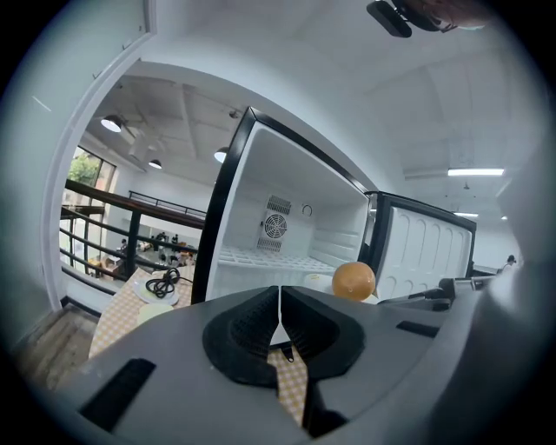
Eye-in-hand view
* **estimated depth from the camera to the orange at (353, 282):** 0.183 m
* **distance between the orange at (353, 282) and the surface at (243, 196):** 0.354 m
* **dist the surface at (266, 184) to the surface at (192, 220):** 0.698 m
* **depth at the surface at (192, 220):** 0.821 m
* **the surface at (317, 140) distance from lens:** 1.375 m
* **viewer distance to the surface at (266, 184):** 0.421 m
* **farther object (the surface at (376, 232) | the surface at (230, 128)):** The surface at (230, 128)
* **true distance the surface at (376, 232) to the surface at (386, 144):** 3.353 m
